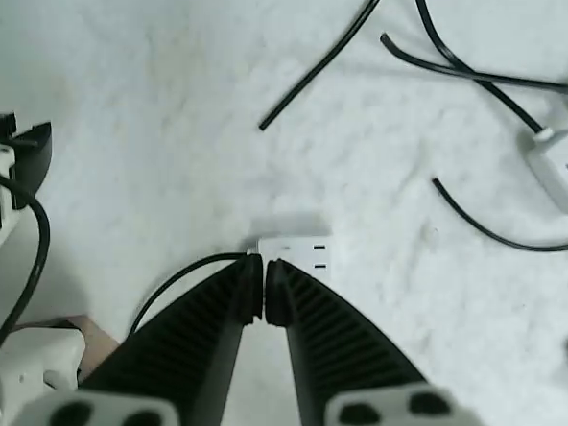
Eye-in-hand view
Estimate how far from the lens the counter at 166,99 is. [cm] 29.2 cm
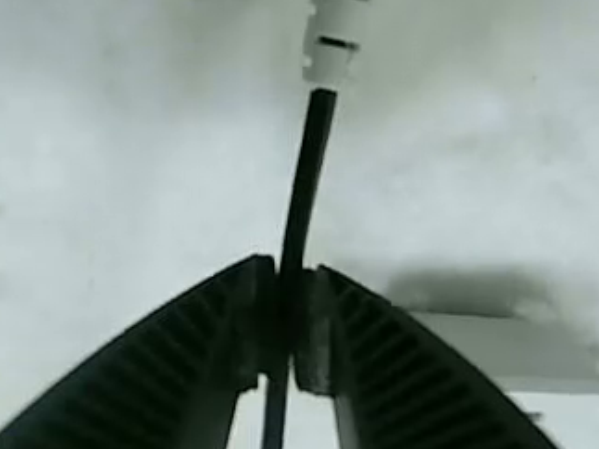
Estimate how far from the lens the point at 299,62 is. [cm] 13.9 cm
